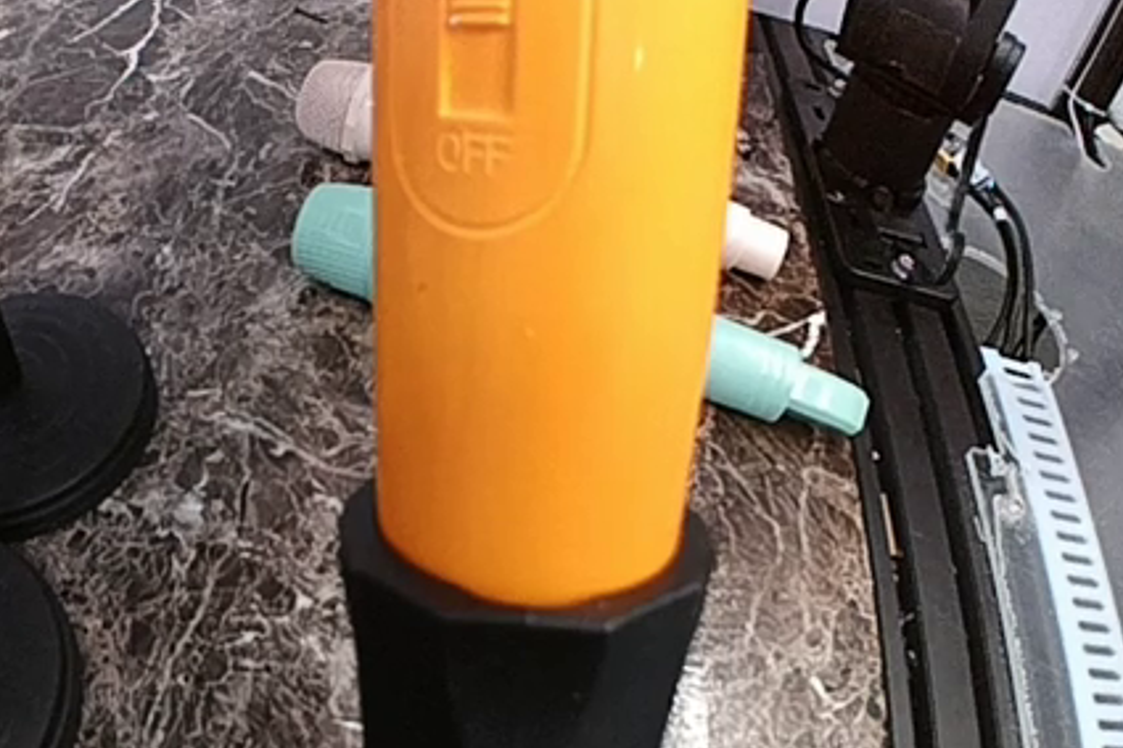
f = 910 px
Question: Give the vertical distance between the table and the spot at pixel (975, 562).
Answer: 0 mm.

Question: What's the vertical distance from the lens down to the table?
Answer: 255 mm.

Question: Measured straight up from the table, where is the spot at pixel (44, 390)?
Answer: 18 mm.

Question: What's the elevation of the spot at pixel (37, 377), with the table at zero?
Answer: 19 mm.

